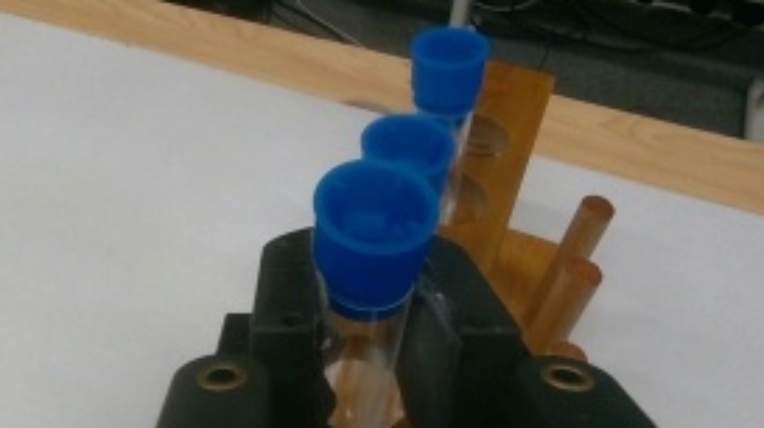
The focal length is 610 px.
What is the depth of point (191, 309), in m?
0.24
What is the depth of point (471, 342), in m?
0.07
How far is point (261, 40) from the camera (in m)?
0.43
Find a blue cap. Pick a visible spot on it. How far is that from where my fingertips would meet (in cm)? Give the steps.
Where the fingertips would meet: at (346, 286), depth: about 11.2 cm
Blue cap: at (376, 202), depth: about 8.0 cm
Ahead = object depth - fingertip depth = 8.0 - 11.2 = -3.2 cm
Right of the fingertips: about 0.1 cm
Down from the fingertips: about -1.3 cm
Distance = sqrt(ahead^2 + right^2 + down^2) = sqrt((-3.2)^2 + 0.1^2 + (-1.3)^2) = 3.5 cm
